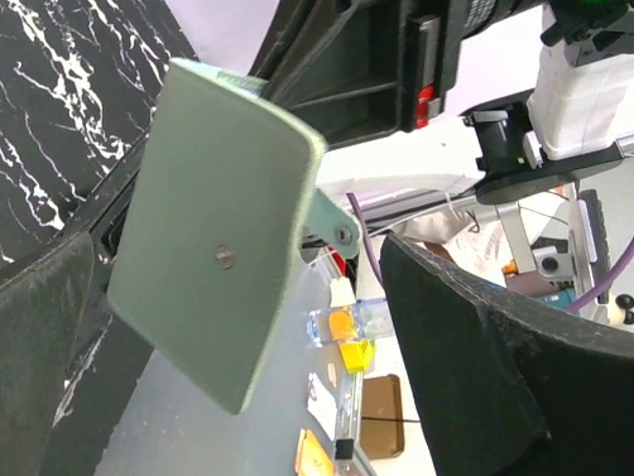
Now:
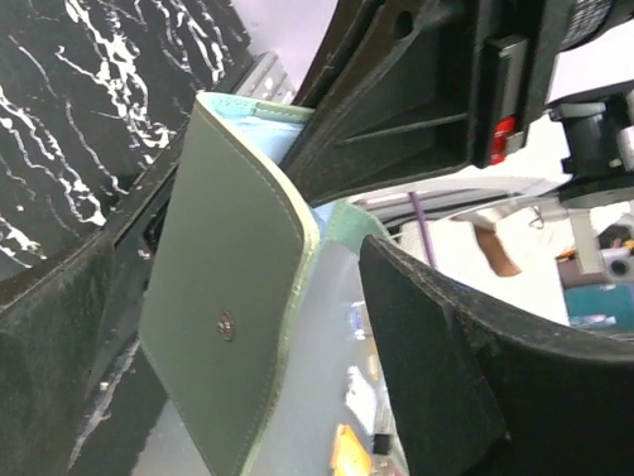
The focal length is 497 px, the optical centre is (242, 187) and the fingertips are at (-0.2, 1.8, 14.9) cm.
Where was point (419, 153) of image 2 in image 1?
[357, 122]
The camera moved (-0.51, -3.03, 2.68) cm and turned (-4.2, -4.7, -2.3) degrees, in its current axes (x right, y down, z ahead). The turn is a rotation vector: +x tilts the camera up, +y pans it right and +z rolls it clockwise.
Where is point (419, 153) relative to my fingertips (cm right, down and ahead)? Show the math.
Match in image 1: (357, 122)
Lens distortion: small
With the camera's turn undone = (357, 122) rotated by (4.2, 4.7, 2.3) degrees = (406, 88)
Parallax in y = 88 - 153 = -65 px
Pixels from centre = 88 - 187 = -99 px
Depth = (focal length * move down - pixels from centre * move ahead) / parallax = (497 * (-3.03) - (-99) * 2.68) / (-65) = (-1505.91 - (-265.32)) / (-65) = -1240.59 / (-65) = 19.1 cm
Right of the camera = (x - centre x) * depth / focal length = (419 - 242) * 19.1 / 497 = 6.8 cm
Down from the camera = (y - centre y) * depth / focal length = (153 - 187) * 19.1 / 497 = -1.3 cm
Offset = (right, down, depth) - fingertips = (6.8, -1.3, 19.1) - (-0.2, 1.8, 14.9) = (7.0, -3.1, 4.2) cm
Between the fingers? no
